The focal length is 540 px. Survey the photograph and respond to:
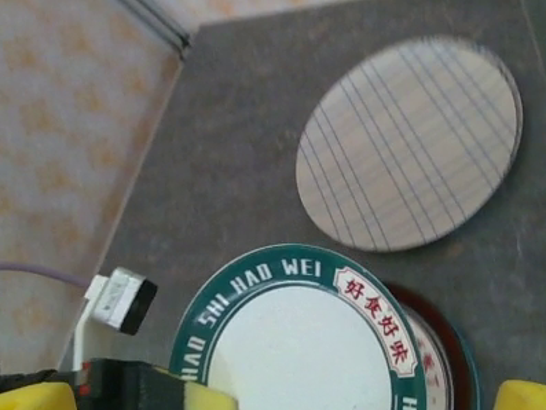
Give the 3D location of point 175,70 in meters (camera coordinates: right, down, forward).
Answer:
(-0.183, -0.252, 1.012)

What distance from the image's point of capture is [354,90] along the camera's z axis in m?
0.658

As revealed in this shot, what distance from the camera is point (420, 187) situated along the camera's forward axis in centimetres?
55.7

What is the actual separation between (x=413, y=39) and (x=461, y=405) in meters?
0.432

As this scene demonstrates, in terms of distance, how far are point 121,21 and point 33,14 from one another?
154 millimetres

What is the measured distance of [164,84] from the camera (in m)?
0.999

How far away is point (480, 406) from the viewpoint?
1.507 feet

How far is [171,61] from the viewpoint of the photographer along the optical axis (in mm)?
1003

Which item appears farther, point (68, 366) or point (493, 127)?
point (68, 366)

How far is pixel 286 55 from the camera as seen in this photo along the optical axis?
2.570 feet

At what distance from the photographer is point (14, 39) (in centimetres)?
78.5

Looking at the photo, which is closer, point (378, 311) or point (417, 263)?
point (378, 311)

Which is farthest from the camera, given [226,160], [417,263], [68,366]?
[68,366]

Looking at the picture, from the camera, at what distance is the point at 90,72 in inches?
34.77

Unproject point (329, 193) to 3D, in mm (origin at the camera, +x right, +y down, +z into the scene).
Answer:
(65, -13, 619)

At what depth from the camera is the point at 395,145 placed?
0.596m

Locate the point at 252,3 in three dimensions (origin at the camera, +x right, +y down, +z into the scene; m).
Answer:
(-0.032, -0.316, 0.843)

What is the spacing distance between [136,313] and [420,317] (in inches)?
9.80

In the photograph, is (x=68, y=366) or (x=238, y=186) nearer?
(x=238, y=186)

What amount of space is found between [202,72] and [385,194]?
44.3 cm

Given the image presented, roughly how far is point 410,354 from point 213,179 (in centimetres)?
50.6

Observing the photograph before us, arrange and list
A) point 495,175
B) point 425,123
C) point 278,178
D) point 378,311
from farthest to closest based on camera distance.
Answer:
point 278,178 > point 425,123 > point 495,175 > point 378,311

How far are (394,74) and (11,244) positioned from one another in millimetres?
603
